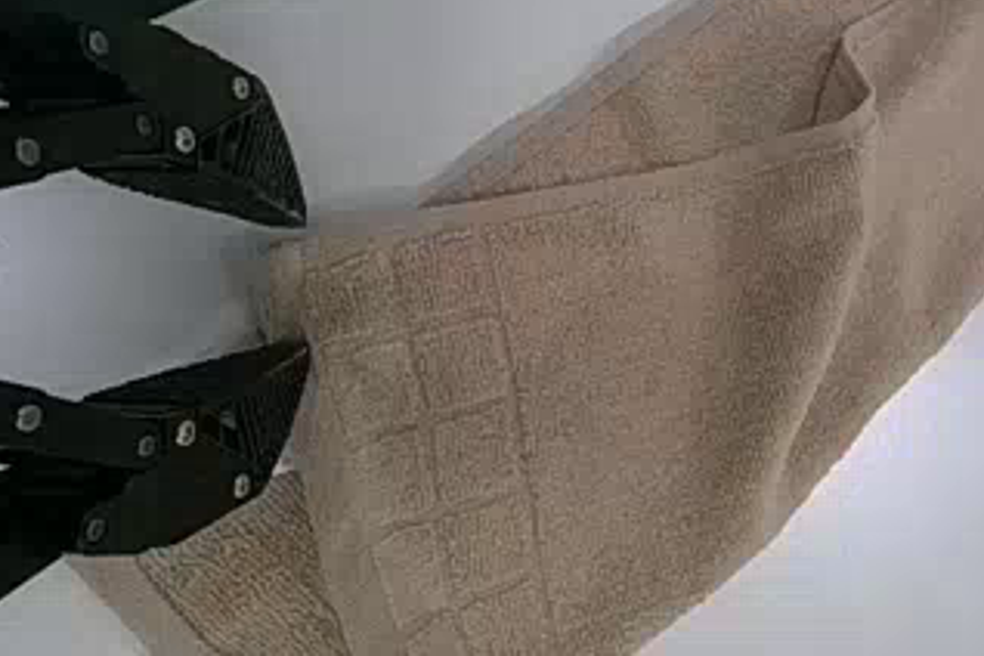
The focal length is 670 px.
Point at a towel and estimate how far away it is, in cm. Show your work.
Pixel: (617, 338)
Edge pixels: (547, 108), (797, 506)
Size in pixels = √((797 - 547)² + (506 - 108)²) = 470 px
Real size ≈ 18.4 cm
Distance from the camera = focal length · real size / size in pixels = 670 · 18.4 / 470 = 26.2 cm
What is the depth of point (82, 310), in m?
0.18
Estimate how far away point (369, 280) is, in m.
0.20
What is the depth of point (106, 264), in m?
0.19
